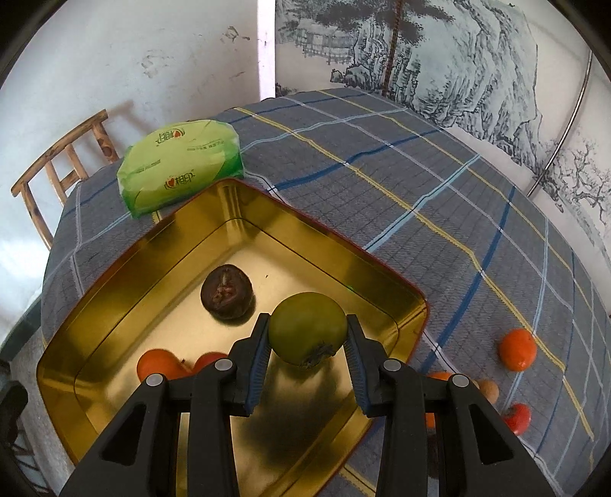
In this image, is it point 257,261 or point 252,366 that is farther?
point 257,261

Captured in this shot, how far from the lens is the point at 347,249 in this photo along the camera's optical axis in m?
0.143

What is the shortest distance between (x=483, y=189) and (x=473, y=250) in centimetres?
16.4

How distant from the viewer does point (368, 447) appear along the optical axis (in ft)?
0.370

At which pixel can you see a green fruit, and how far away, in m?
(307, 326), 0.099 m

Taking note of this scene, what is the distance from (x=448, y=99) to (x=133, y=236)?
27.32 inches

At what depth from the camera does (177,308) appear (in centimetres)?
15.9

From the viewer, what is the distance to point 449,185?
0.276m

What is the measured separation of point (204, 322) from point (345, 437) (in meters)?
0.122

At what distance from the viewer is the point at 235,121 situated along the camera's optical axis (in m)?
0.336

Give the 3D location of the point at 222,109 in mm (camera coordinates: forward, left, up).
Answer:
(799, 351, 626)

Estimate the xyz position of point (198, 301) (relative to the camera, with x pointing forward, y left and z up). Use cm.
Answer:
(16.4, 8.2, -3.3)

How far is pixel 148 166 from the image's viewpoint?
180 mm

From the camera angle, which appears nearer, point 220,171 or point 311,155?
point 220,171

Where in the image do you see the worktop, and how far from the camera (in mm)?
(420, 183), 267 mm

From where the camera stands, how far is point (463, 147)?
1.223ft

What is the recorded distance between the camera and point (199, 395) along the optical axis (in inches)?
2.35

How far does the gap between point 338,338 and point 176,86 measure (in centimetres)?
96.5

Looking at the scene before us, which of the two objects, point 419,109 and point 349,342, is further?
point 419,109
